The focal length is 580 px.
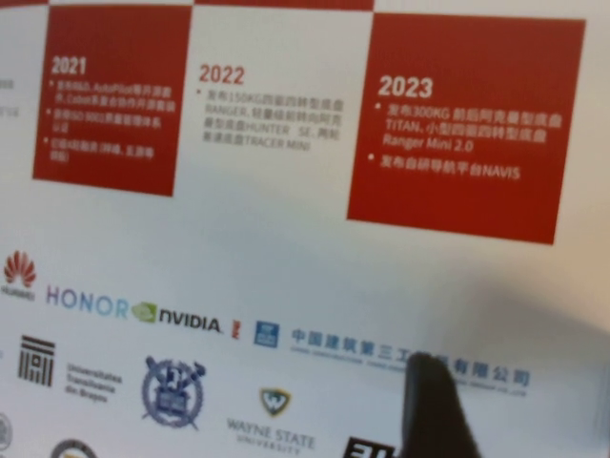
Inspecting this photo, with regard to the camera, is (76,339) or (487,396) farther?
(76,339)

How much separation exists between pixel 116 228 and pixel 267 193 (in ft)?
0.144

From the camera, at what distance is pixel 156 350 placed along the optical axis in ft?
0.498

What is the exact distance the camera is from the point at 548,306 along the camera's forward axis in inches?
4.87

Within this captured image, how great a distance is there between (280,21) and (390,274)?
6.8cm

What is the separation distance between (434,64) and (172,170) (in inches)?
2.78

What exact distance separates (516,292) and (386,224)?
32 millimetres

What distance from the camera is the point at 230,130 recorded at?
14.8cm

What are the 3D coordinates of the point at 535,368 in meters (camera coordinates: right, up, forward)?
(0.049, -0.027, 0.124)

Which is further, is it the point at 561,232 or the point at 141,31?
the point at 141,31

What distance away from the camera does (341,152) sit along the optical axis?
13.9 centimetres

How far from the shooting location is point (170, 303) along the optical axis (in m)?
0.151

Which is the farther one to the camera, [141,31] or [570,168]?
[141,31]

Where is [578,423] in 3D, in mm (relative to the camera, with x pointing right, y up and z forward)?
(57, -38, 121)

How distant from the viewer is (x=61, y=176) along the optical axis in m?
0.162

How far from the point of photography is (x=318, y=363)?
0.454 ft

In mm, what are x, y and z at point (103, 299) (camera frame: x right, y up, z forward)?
(-54, -16, 157)

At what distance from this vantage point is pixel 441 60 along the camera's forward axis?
13.3 cm

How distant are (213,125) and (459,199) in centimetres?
6.4

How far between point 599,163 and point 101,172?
0.122 m

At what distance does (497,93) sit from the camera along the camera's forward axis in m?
0.129
